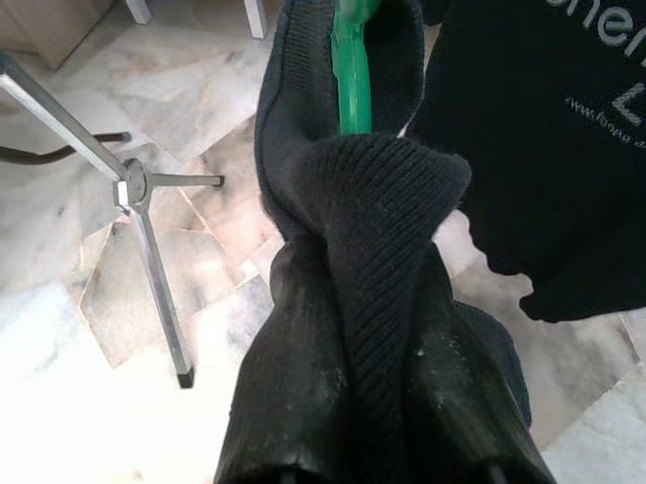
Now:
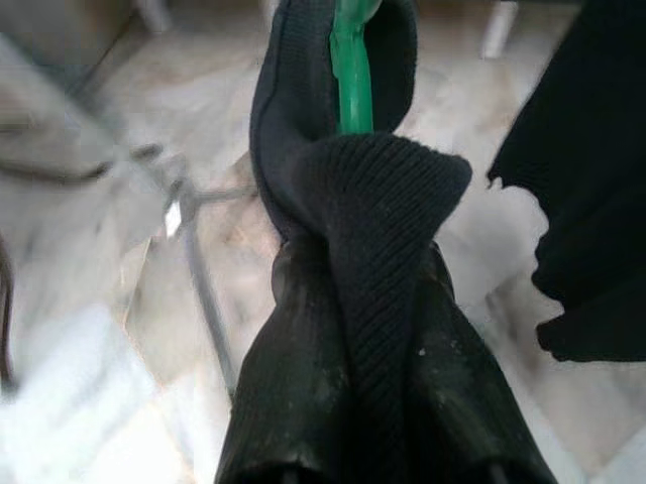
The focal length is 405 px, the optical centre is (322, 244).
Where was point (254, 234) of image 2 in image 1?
[217, 222]
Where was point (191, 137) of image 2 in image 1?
[162, 126]
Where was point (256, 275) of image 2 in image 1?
[216, 262]
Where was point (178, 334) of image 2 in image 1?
[133, 317]
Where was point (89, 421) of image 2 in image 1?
[35, 402]
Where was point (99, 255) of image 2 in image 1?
[60, 237]
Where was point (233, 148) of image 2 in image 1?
[204, 138]
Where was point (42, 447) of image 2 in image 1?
out of view
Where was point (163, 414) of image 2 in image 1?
[112, 396]
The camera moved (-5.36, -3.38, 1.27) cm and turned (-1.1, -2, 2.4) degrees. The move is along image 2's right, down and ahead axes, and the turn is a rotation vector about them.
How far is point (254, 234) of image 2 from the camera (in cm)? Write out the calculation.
Match in image 1: (217, 222)
Lens distortion: small
With the camera's turn undone = (217, 222) rotated by (1.1, 2, -2.4) degrees = (231, 219)
Shift in x = 231 − 254 = -23 px
Pixels from centre = 231 − 322 = -91 px
Depth = (focal length × move right − pixels from centre × move ahead) / shift = (405 × (-5.36) − (-91) × 1.27) / (-23) = (-2170.8 − (-115.57)) / (-23) = -2055.23 / (-23) = 89.4 cm
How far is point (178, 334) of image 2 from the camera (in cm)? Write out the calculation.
Match in image 1: (133, 317)
Lens distortion: small
With the camera's turn undone = (133, 317) rotated by (1.1, 2, -2.4) degrees = (154, 315)
Shift in x = 154 − 178 = -24 px
Pixels from centre = 154 − 322 = -168 px
Depth = (focal length × move right − pixels from centre × move ahead) / shift = (405 × (-5.36) − (-168) × 1.27) / (-24) = (-2170.8 − (-213.36)) / (-24) = -1957.44 / (-24) = 81.6 cm
